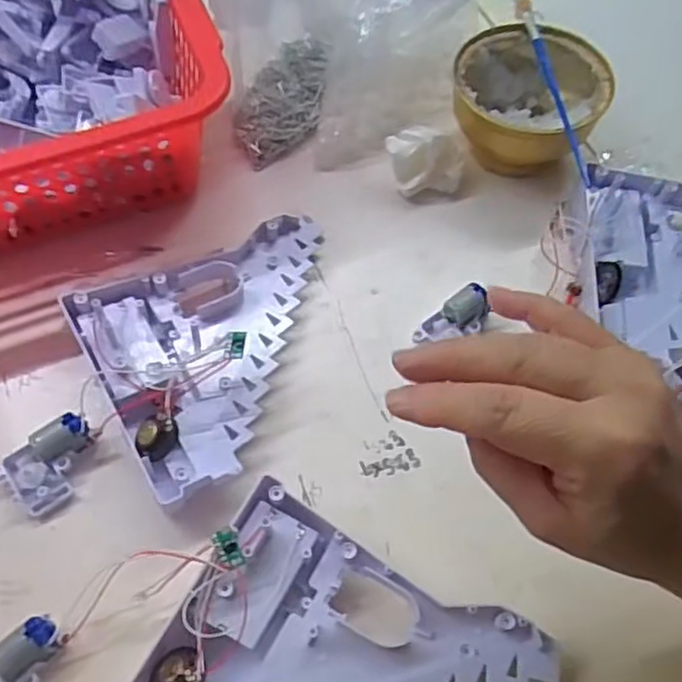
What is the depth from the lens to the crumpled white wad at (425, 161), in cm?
42.8
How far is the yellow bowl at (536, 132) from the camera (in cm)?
43.4
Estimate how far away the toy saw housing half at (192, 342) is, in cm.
36.8
